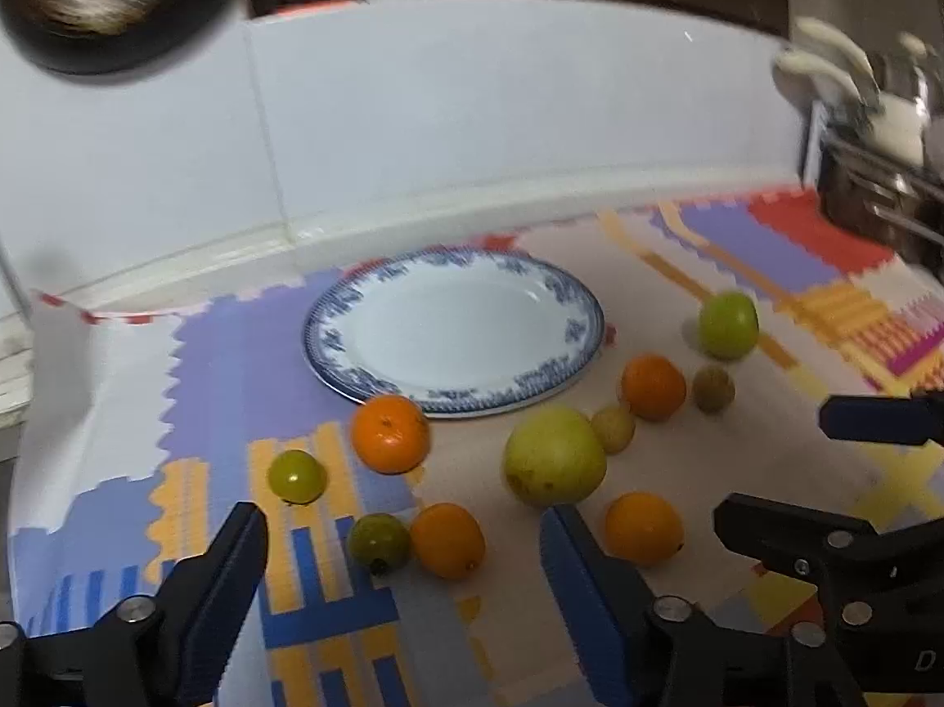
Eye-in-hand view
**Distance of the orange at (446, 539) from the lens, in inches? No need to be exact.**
8

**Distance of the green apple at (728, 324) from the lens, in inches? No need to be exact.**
11

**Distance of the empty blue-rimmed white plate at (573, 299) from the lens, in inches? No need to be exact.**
15

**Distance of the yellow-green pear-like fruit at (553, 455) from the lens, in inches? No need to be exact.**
9

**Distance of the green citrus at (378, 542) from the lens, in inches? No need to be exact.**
8

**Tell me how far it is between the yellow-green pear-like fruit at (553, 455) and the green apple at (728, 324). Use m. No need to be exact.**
0.18

